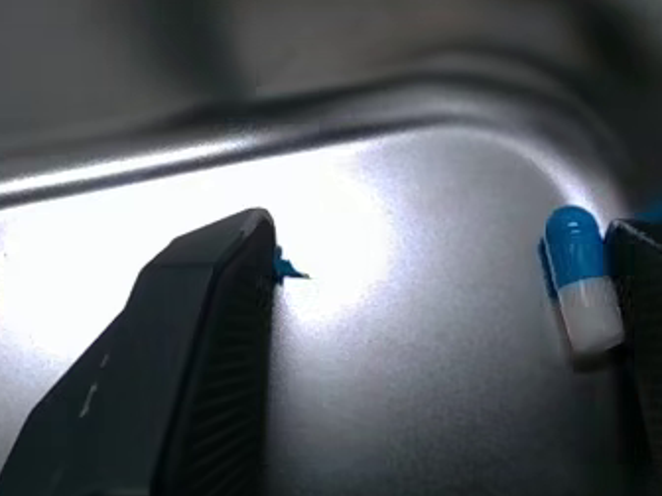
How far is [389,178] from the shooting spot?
10.9cm

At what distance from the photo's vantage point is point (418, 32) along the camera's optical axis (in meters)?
0.10

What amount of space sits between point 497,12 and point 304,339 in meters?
0.05

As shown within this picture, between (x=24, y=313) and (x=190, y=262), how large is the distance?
30 mm

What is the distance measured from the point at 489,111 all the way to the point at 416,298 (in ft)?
0.10

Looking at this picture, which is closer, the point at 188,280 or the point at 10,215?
the point at 188,280

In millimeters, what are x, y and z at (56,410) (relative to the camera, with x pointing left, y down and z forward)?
(23, 14, 68)

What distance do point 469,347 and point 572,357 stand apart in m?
0.01

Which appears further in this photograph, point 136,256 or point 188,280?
point 136,256

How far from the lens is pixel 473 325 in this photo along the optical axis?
102 millimetres

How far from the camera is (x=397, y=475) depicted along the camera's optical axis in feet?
0.32

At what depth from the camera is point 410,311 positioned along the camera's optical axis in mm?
103

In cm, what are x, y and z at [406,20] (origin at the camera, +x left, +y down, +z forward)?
(-1.0, -3.0, 10.0)

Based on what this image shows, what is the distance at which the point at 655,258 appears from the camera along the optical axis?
3.38 inches

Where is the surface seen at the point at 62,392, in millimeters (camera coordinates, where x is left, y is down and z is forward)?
(23, 12, 70)

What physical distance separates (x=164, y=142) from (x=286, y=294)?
28 mm

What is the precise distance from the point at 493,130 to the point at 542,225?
0.02m

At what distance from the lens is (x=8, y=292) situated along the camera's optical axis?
0.346ft

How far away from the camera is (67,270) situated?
0.349ft

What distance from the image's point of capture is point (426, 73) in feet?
0.35
